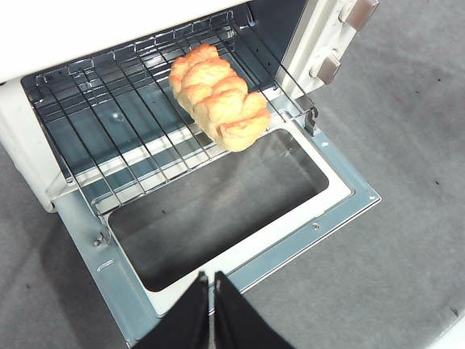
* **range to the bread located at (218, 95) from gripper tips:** 8.5 inches.
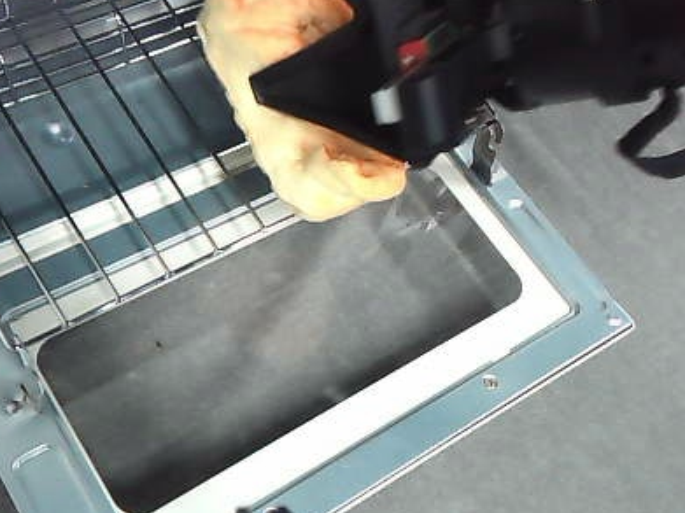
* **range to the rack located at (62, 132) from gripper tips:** 12.4 inches.
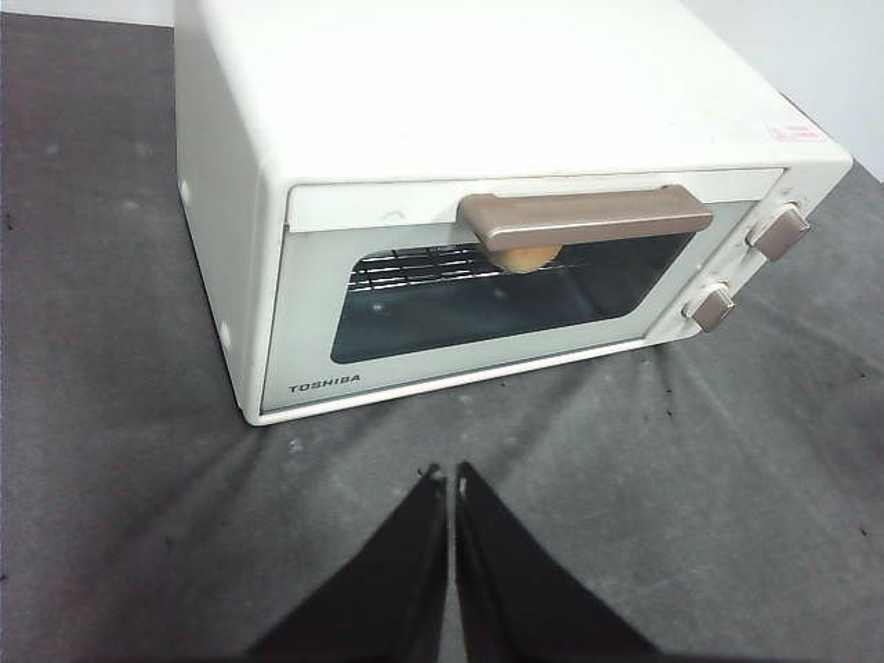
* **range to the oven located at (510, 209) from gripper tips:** 6.3 inches.
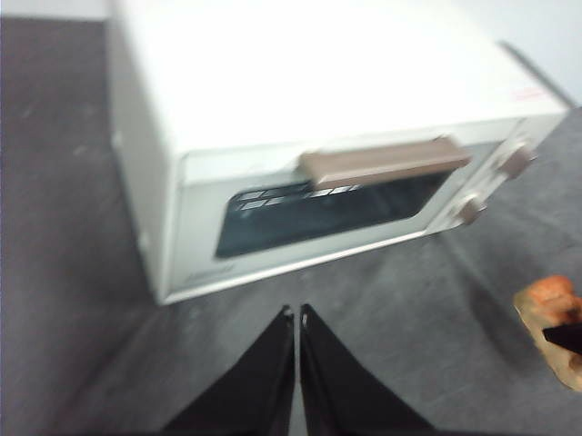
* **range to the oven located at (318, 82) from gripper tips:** 7.8 inches.
